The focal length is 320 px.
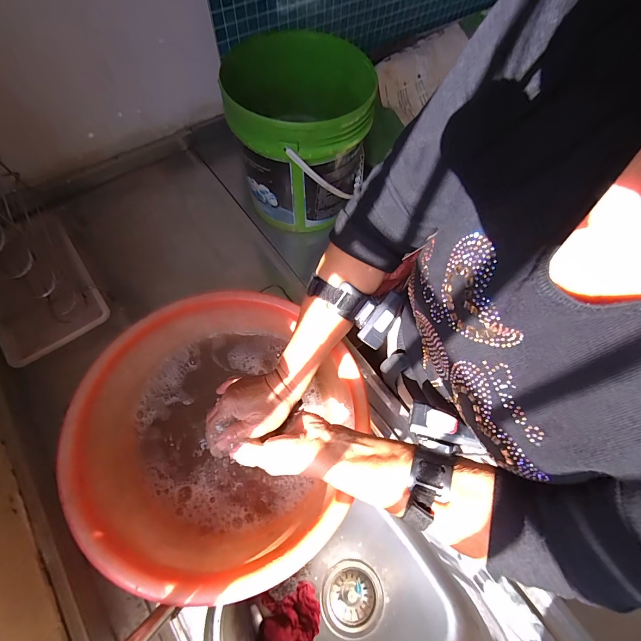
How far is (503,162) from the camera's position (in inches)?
7.97

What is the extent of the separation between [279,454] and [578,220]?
308mm

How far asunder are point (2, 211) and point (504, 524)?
2.836 feet

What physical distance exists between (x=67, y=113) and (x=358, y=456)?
75.5cm

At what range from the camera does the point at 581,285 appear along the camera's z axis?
0.592 feet

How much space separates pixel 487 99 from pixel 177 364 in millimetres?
521

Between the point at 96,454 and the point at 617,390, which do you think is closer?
the point at 617,390

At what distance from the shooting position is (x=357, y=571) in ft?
2.015

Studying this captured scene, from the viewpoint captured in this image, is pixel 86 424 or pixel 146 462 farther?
pixel 146 462

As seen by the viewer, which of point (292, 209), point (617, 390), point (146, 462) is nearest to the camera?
point (617, 390)

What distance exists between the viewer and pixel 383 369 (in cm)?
47.1

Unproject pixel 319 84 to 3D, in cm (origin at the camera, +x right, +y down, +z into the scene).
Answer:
(-0.3, -43.6, 59.1)

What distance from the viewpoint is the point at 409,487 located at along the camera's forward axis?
0.293m

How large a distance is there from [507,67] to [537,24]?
2.0 centimetres

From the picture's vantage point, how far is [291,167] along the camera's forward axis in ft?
1.682

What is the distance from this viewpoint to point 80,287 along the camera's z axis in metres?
0.533

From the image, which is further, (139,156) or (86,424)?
(139,156)

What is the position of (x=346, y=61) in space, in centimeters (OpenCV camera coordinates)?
(4.7, -46.8, 57.8)

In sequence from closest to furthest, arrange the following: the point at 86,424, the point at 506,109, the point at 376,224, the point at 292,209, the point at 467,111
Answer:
the point at 506,109, the point at 467,111, the point at 376,224, the point at 86,424, the point at 292,209

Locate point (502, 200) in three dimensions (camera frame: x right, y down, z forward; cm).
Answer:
(11.9, -7.8, 20.9)

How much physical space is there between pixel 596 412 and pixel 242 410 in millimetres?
305

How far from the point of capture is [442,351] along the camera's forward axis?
29.4 cm

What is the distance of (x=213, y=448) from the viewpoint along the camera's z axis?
370mm
